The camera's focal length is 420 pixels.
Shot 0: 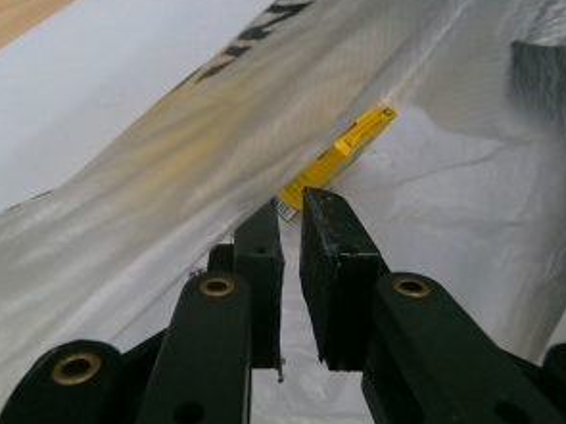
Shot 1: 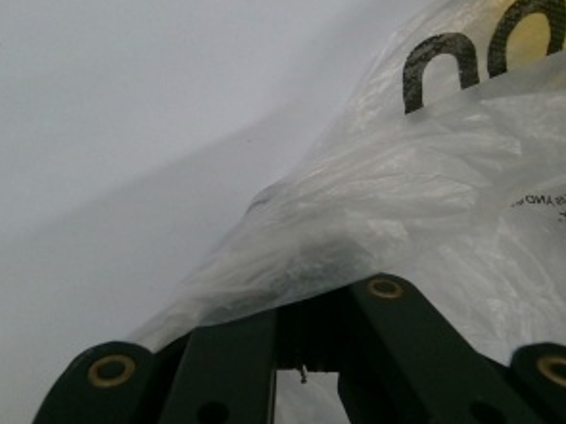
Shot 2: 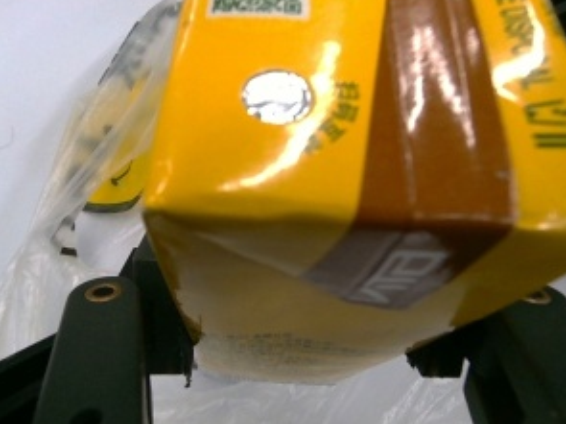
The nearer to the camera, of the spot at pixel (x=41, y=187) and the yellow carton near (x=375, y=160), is the yellow carton near (x=375, y=160).
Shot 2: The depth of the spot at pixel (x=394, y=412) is 221mm.
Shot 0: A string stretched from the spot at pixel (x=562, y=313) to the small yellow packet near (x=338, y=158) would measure 260mm.
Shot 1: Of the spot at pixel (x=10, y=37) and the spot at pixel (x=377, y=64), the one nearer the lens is the spot at pixel (x=10, y=37).
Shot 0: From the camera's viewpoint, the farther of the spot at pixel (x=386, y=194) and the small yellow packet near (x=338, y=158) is the spot at pixel (x=386, y=194).
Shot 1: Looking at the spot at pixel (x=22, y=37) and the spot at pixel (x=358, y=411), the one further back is the spot at pixel (x=22, y=37).
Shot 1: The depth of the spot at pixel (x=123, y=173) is 104mm.
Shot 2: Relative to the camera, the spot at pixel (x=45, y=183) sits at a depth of 229mm.
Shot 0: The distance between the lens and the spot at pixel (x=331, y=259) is 80mm.
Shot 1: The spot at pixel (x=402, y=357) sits 60mm from the camera.
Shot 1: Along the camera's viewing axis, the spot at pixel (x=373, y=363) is 66mm out.
